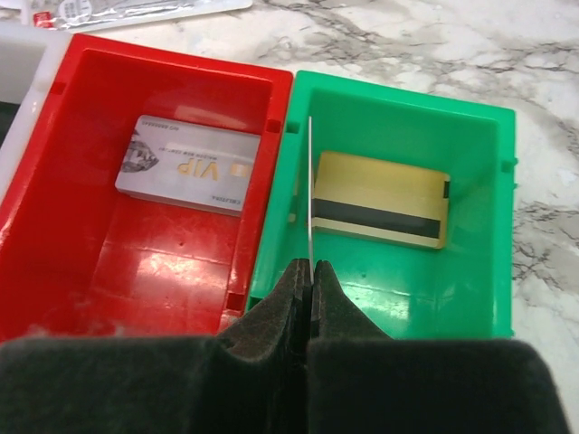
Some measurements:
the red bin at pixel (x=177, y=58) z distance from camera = 21.9 cm
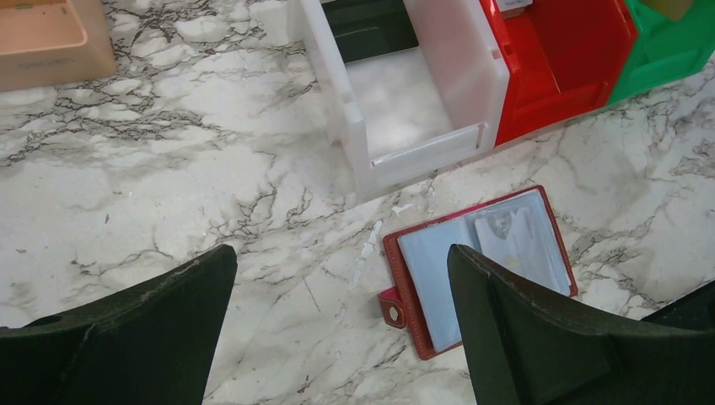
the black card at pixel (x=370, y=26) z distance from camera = 31.5 cm
